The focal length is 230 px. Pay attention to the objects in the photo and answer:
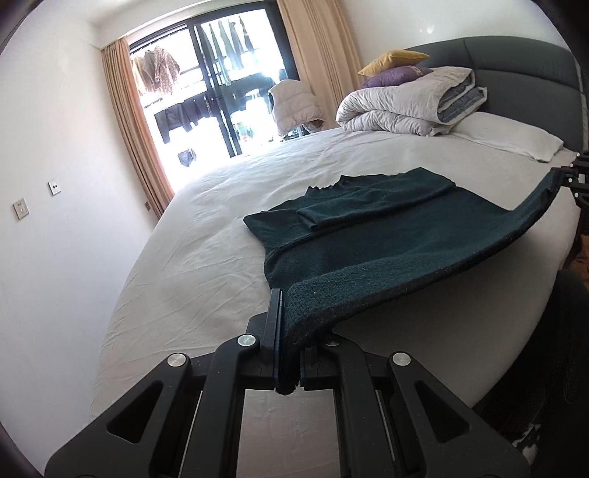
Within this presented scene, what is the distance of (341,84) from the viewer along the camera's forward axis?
2139mm

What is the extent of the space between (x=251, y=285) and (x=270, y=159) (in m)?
0.934

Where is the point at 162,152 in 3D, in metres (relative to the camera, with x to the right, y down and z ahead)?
(-1.969, -1.317, 2.995)

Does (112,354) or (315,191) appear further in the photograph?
(315,191)

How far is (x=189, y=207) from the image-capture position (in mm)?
782

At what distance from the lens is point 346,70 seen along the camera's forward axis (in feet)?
6.815

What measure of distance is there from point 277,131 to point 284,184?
1.698m

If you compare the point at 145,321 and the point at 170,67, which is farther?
the point at 170,67

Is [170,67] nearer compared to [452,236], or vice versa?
[452,236]

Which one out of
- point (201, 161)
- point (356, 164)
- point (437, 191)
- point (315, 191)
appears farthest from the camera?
point (201, 161)

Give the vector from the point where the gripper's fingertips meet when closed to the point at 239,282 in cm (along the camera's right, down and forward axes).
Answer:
(-7.9, 3.8, 22.4)

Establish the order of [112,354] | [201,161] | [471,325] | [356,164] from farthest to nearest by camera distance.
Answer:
1. [201,161]
2. [356,164]
3. [112,354]
4. [471,325]

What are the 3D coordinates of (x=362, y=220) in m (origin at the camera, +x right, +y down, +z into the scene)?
(0.136, -0.032, 0.412)

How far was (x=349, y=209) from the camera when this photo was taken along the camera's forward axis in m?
0.451

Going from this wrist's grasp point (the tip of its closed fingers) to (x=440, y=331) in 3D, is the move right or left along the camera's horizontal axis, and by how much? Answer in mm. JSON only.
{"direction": "right", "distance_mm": 164}

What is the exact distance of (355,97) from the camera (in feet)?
4.129

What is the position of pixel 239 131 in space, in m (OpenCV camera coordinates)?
(-0.799, -1.707, 3.364)

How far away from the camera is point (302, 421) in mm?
162

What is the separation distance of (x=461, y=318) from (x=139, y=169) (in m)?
2.604

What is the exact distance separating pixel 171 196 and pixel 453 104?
2577mm

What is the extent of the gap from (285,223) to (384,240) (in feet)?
0.650

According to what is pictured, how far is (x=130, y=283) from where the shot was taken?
432 millimetres

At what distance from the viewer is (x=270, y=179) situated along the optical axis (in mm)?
808

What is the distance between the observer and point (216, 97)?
84.04 inches

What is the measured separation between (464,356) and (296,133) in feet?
7.985

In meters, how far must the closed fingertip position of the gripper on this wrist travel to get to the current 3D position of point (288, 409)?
0.141

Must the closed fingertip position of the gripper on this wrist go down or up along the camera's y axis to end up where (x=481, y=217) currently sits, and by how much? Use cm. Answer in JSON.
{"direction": "up", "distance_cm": 7.2}
